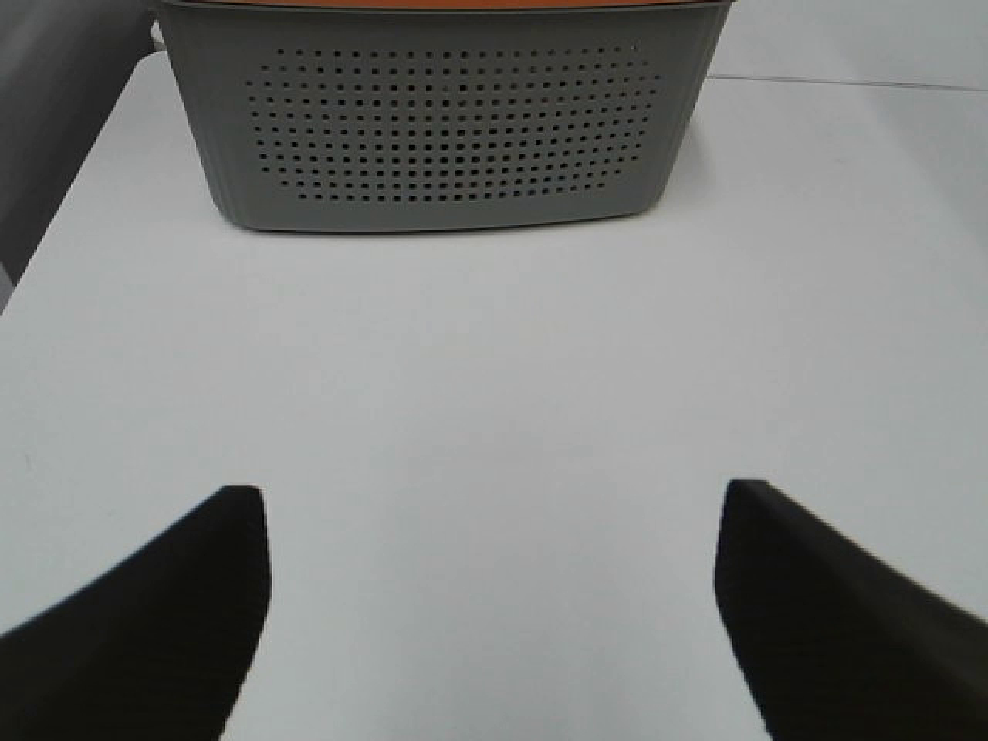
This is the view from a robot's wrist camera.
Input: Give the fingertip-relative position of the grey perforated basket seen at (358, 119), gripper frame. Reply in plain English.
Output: 2.9 in to the left, 1.2 in up and 14.9 in forward to reach the grey perforated basket.
